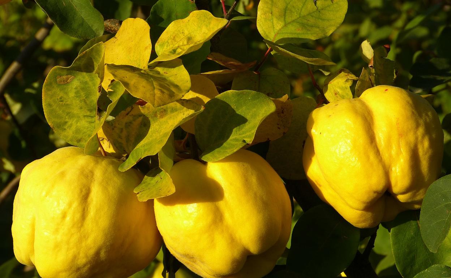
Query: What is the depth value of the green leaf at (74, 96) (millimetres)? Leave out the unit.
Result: 429
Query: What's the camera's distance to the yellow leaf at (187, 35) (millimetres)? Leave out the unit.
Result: 428
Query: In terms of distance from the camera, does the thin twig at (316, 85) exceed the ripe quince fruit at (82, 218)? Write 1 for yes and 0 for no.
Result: 1
